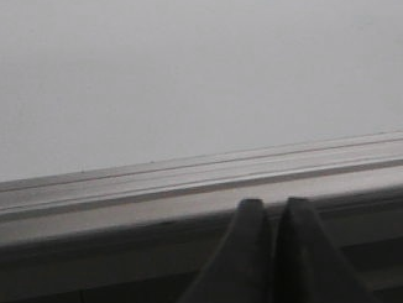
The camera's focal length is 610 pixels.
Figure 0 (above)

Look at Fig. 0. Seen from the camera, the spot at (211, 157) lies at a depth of 0.193 m.
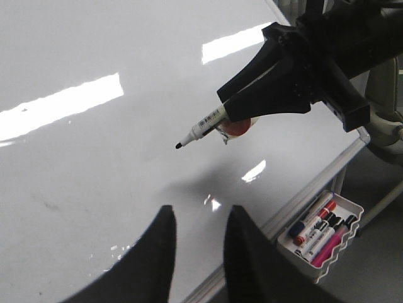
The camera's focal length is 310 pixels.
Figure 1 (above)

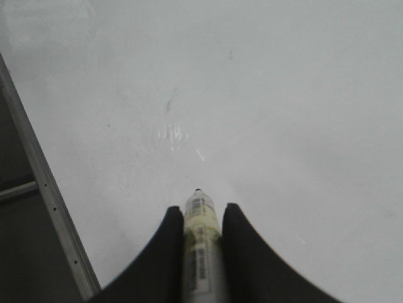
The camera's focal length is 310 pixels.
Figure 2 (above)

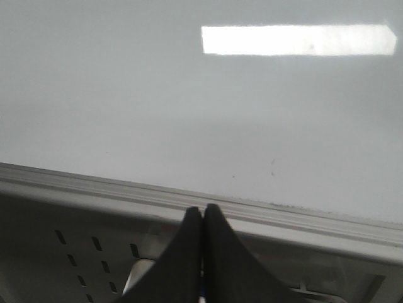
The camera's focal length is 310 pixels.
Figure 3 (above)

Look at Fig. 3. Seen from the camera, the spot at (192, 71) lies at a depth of 0.214 m.
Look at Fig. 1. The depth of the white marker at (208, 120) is 0.285 m.
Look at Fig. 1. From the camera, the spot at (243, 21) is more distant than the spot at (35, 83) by 0.209 m.
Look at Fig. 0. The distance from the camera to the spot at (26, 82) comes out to 0.193 m.
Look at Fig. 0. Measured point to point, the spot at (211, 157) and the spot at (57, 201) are 0.046 m apart.
